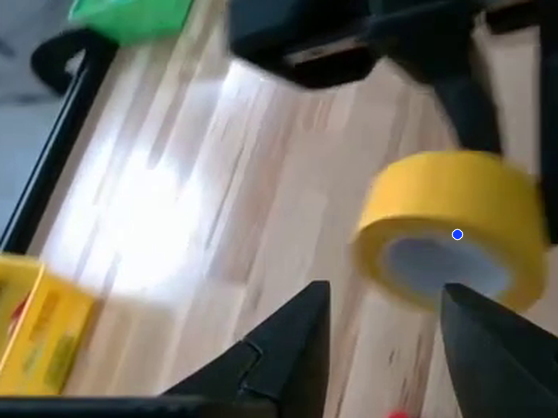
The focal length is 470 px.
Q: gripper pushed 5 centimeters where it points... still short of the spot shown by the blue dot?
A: No.
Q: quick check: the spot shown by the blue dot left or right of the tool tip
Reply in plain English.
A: From the hand's current position, the spot shown by the blue dot is to the right.
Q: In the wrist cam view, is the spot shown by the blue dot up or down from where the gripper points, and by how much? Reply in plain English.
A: To line the gripper up with the spot shown by the blue dot in its own frame, it must move 1.1 centimeters up.
